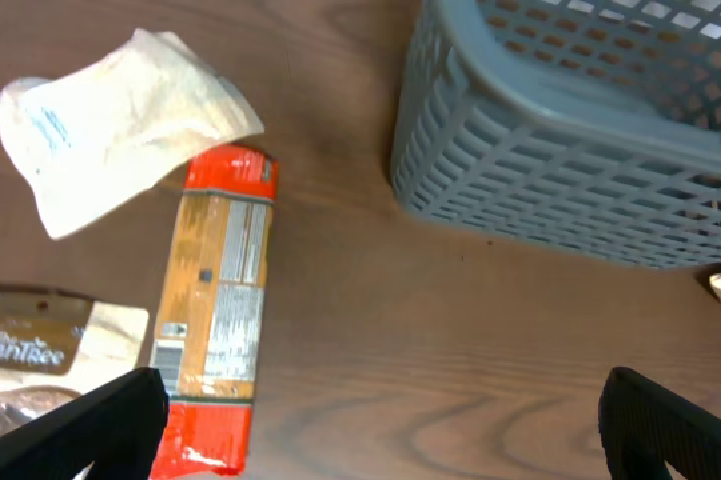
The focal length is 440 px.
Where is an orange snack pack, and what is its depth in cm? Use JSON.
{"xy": [211, 304], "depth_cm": 37.1}
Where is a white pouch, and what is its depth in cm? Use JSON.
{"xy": [102, 128], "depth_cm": 38.1}
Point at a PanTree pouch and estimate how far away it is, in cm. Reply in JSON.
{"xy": [34, 347], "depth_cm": 32.9}
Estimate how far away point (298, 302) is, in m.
0.42
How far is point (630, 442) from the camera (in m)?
0.08
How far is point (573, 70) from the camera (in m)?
0.52
